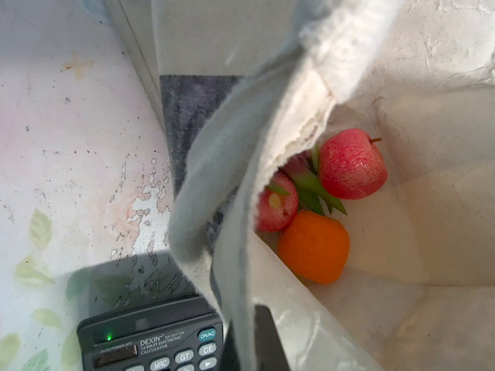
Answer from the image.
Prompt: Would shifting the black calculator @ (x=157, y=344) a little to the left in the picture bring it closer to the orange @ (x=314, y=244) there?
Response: No.

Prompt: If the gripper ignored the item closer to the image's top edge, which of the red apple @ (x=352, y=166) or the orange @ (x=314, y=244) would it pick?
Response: The orange.

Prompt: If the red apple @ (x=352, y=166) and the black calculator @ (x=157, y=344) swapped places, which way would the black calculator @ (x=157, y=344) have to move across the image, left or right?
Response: Right.

